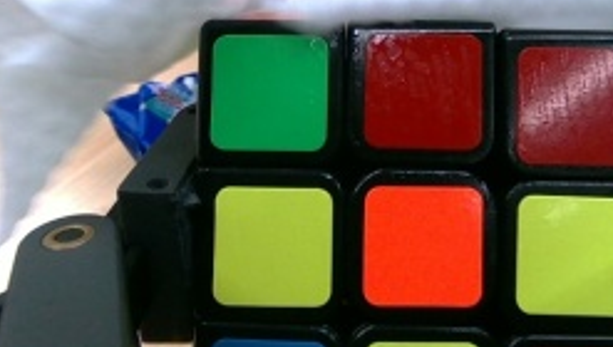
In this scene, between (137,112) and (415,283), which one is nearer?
(415,283)

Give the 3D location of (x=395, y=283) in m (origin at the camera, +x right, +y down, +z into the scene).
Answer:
(0.012, 0.015, 0.073)

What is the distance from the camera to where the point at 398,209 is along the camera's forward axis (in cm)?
7.2

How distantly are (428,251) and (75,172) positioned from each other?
336 mm

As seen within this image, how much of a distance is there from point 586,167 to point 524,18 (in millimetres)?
24

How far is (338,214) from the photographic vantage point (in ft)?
0.238

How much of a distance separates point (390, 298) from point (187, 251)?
2.8 centimetres

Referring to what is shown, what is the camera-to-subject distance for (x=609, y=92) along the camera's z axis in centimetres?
6.7

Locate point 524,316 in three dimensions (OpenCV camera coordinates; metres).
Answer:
(0.029, 0.019, 0.072)

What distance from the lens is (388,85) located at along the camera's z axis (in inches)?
2.72

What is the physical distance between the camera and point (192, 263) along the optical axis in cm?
7.7

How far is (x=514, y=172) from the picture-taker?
70mm

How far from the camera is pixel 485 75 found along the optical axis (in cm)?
6.7

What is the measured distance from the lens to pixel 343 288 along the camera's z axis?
0.074m

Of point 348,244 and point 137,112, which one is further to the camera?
point 137,112
